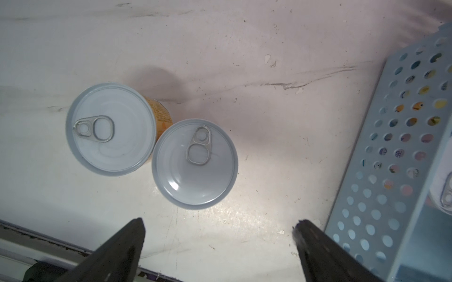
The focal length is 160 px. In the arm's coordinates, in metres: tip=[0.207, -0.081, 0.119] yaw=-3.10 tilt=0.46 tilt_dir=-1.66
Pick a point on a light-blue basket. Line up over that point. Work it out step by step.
Light-blue basket: at (407, 127)
Spot straight below the gripper: (219, 199)
Gap right in the image ≈ 0.177 m
Gap up in the image ≈ 0.060 m
Image right, in the arm's axes = (cos(yaw), sin(yaw)) = (cos(-3.10), sin(-3.10)) = (-0.999, -0.042)
Image up, in the arm's axes = (-sin(yaw), cos(yaw)) = (0.042, -0.999)
Move = gap right × image right + gap up × image up = 0.177 × (-0.999, -0.042) + 0.060 × (0.042, -0.999) = (-0.174, -0.067) m
Goal = tip + move = (0.207, -0.081) + (-0.174, -0.067) = (0.033, -0.148) m
Length of the move = √((-0.174)² + (-0.067)²) = 0.186 m
Lined up before the move (within 0.02 m)? 0.186 ≥ 0.02, so no
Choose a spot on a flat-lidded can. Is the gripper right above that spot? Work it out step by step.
Flat-lidded can: at (195, 160)
Spot straight below the gripper: (219, 199)
Gap right in the image ≈ -0.021 m
Gap up in the image ≈ 0.033 m
Image right, in the arm's axes = (cos(yaw), sin(yaw)) = (cos(-3.10), sin(-3.10)) = (-0.999, -0.042)
Image up, in the arm's axes = (-sin(yaw), cos(yaw)) = (0.042, -0.999)
Move = gap right × image right + gap up × image up = -0.021 × (-0.999, -0.042) + 0.033 × (0.042, -0.999) = (0.022, -0.032) m
Goal = tip + move = (0.207, -0.081) + (0.022, -0.032) = (0.229, -0.113) m
Length of the move = √(0.022² + (-0.032)²) = 0.039 m
Lined up (within 0.02 m)? 0.039 ≥ 0.02, so no
